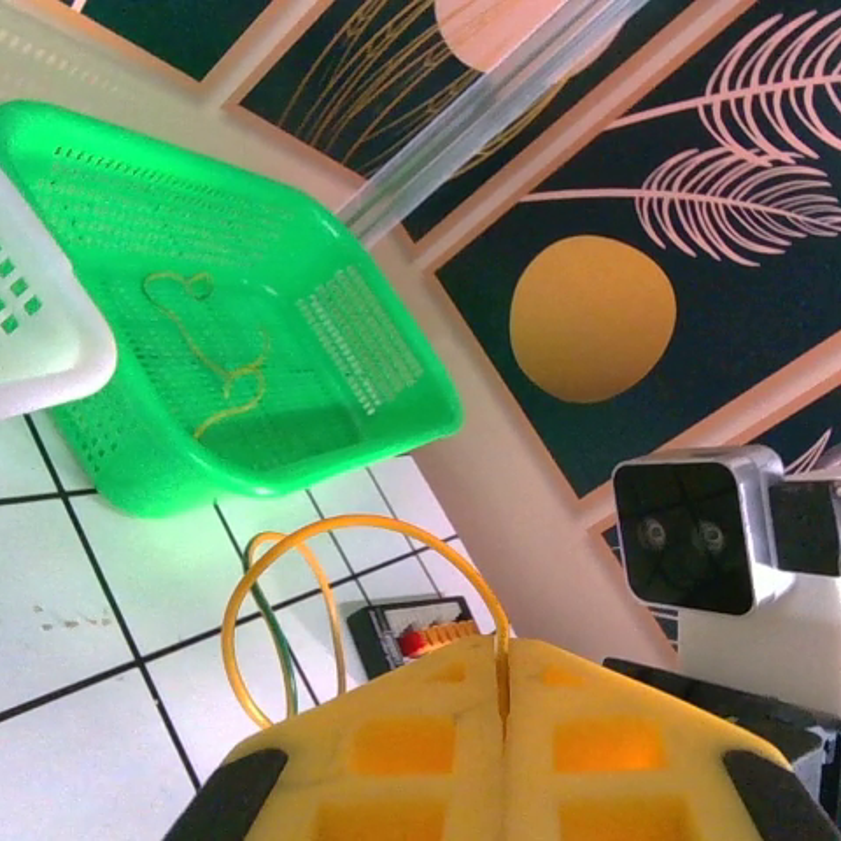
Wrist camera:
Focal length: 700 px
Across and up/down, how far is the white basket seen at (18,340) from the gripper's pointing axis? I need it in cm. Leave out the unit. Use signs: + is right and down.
[-21.3, 3.1]
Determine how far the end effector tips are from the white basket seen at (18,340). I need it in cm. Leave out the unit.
31.0
